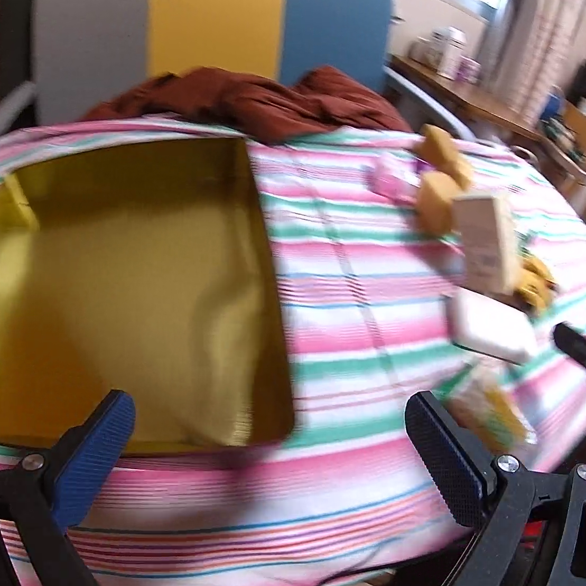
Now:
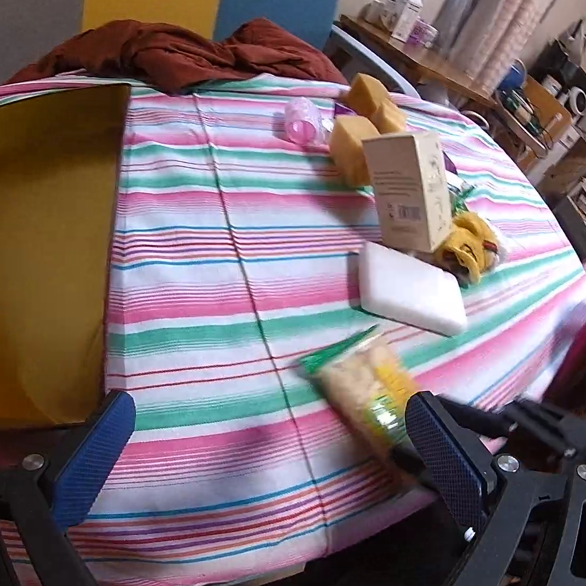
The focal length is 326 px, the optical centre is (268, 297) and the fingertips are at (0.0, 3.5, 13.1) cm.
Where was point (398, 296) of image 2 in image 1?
[485, 333]
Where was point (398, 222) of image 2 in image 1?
[480, 269]
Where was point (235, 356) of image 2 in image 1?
[372, 384]
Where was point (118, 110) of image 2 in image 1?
[238, 162]
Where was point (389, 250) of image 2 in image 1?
[474, 294]
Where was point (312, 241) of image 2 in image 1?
[413, 286]
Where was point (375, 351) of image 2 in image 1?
[484, 379]
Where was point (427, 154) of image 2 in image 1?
[502, 210]
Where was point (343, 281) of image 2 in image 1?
[442, 321]
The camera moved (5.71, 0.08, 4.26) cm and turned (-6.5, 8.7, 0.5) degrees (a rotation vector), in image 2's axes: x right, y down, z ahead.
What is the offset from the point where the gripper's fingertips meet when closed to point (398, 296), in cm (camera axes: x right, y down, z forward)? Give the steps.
In image 1: (485, 333)
Lens distortion: too large to triangulate
Depth ≈ 22.3 cm
Right of the camera ≈ 9.4 cm
Down from the camera ≈ -0.1 cm
From the fingertips = (right, down, depth) − fingertips = (9.4, -0.1, 22.3) − (0.0, 3.5, 13.1) = (9.4, -3.6, 9.2) cm
Between the fingers? no
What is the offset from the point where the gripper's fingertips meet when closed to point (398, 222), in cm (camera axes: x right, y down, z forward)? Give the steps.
In image 1: (480, 269)
Lens distortion: too large to triangulate
Depth ≈ 24.9 cm
Right of the camera ≈ 10.7 cm
Down from the camera ≈ -6.3 cm
From the fingertips = (right, down, depth) − fingertips = (10.7, -6.3, 24.9) − (0.0, 3.5, 13.1) = (10.7, -9.8, 11.8) cm
Between the fingers? no
